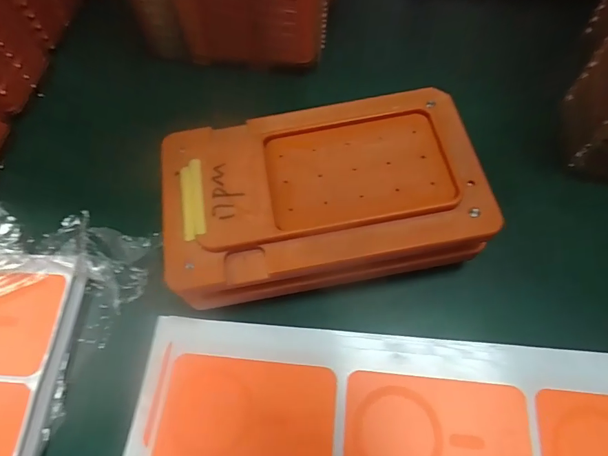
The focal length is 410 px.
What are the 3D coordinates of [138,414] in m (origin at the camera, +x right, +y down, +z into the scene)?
(-0.107, 0.120, 0.263)

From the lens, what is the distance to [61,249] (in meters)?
0.298

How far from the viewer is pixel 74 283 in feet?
0.967

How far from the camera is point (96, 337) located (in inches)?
11.16

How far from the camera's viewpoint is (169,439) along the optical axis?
25.5 cm

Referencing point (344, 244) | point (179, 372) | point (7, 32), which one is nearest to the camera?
point (344, 244)

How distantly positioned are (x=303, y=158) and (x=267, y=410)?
6.42 inches

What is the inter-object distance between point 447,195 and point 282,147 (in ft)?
0.351

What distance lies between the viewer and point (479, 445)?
0.803 ft

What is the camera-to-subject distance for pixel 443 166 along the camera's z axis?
0.253 meters

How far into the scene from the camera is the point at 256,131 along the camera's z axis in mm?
275

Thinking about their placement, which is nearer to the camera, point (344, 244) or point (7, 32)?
point (344, 244)

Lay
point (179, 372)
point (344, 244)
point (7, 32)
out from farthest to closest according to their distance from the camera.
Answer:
point (7, 32) → point (179, 372) → point (344, 244)

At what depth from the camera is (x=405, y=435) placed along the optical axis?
249mm

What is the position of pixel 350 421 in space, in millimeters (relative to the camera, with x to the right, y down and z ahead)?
(29, 120, 255)

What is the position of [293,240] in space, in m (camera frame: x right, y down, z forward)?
(-0.006, 0.007, 0.243)

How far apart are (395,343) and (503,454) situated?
3.95 inches

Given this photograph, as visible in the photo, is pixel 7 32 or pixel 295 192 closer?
pixel 295 192

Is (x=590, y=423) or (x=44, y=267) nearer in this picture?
(x=590, y=423)

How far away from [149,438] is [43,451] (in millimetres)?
68

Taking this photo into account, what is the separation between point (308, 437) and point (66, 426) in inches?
6.10

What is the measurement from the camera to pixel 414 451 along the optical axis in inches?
9.67

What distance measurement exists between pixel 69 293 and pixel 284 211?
17.2 cm
